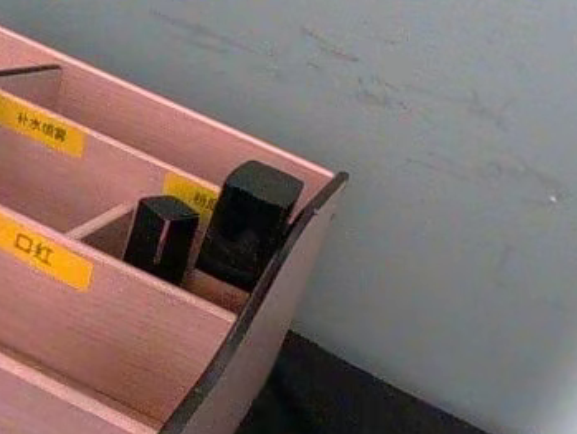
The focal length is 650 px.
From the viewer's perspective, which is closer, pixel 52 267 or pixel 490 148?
pixel 52 267

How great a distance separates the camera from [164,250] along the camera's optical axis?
26.7 centimetres

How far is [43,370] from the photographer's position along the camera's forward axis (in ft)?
0.899

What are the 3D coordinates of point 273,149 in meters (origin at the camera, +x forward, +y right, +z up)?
(0.338, -0.007, 0.034)

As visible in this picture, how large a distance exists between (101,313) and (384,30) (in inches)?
9.00

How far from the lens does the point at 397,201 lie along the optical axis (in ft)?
1.331

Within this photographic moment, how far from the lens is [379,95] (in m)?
0.392

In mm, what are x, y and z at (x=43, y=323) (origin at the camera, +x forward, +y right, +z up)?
(269, -99, -44)

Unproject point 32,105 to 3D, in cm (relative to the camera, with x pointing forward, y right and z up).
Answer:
(31.3, -11.8, 5.1)

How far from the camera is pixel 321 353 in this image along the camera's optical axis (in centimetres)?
42.3

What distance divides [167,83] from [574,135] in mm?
254

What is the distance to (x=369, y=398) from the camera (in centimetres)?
39.5

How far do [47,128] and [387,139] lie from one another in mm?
192

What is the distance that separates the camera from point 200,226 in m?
0.299

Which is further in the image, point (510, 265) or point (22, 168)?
point (510, 265)

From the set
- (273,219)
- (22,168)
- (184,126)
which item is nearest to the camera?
(273,219)

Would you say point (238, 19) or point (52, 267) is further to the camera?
point (238, 19)

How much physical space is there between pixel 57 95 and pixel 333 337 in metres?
0.231

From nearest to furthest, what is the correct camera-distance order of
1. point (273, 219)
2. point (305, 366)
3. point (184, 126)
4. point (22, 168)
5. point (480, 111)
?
1. point (273, 219)
2. point (22, 168)
3. point (184, 126)
4. point (480, 111)
5. point (305, 366)

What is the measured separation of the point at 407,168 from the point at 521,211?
7.3 centimetres

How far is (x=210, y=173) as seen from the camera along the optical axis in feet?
1.151

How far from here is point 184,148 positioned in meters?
0.352

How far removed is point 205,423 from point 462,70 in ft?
0.808
